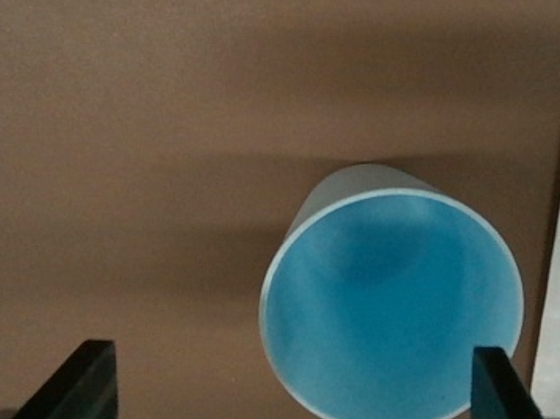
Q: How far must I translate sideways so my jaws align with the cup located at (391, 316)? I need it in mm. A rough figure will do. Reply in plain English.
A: Roughly 33 mm right.
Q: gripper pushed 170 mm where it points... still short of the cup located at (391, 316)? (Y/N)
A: N
